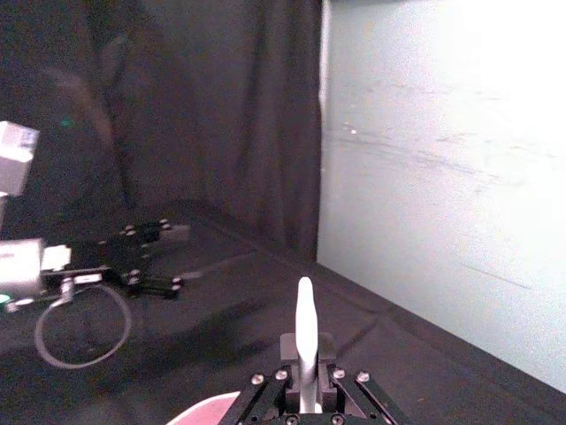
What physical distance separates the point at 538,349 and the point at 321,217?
56.9cm

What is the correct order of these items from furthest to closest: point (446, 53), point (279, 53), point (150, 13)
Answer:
point (279, 53), point (150, 13), point (446, 53)

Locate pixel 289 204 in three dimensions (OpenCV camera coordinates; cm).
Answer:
(2.0, -2.2, 96.4)

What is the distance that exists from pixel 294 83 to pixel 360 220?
1.249 feet

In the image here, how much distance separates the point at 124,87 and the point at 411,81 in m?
0.603

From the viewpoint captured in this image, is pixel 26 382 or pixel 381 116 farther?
pixel 381 116

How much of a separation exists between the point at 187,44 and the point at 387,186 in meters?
0.553

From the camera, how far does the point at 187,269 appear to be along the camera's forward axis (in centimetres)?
58.4

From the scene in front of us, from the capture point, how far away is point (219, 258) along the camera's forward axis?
24.64 inches

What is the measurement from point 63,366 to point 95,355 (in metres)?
0.051

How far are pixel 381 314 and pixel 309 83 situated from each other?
1.948 ft

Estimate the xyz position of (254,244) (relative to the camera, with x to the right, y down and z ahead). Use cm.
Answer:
(-5.5, 6.2, 67.9)

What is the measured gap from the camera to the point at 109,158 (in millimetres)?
772

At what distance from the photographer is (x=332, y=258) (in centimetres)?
100.9

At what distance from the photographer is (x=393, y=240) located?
0.844 metres

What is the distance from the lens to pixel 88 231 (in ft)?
2.373

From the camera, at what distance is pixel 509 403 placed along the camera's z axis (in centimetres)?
35.6

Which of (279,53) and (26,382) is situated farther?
(279,53)

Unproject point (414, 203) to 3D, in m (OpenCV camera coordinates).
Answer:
(0.295, -0.022, 0.779)

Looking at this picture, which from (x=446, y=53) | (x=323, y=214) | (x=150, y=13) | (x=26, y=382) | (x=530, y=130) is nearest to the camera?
(x=26, y=382)

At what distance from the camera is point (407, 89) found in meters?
0.728

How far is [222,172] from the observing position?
90.5cm

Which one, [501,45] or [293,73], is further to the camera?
[293,73]
